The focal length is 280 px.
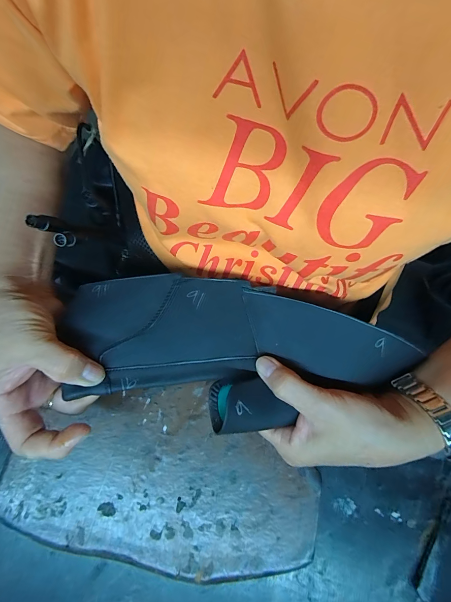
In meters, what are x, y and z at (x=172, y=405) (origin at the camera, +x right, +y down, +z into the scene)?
(-0.049, 0.096, 0.262)

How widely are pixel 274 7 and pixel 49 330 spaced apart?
0.729 feet

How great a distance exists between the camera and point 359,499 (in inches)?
10.17

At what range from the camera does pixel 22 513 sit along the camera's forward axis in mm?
239

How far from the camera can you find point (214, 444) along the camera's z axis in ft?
0.828

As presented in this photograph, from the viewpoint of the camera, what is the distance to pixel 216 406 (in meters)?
0.222

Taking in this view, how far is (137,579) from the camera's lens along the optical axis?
9.47 inches

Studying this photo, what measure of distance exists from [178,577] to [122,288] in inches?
9.24

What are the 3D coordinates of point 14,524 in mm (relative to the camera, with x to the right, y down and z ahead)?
(-176, 187, 237)

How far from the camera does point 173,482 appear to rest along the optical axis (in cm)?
24.5

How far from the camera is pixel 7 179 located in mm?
245

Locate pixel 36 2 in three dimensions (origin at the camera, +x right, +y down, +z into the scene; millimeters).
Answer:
(-96, -152, 144)

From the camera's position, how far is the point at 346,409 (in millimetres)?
193

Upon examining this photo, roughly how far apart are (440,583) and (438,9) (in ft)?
1.257

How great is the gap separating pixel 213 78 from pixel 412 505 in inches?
14.37

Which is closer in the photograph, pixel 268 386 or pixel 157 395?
pixel 268 386

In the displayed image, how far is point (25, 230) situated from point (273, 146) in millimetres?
220

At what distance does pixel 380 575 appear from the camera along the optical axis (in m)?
0.246

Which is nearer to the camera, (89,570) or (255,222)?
(255,222)

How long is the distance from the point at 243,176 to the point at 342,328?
13.6 cm
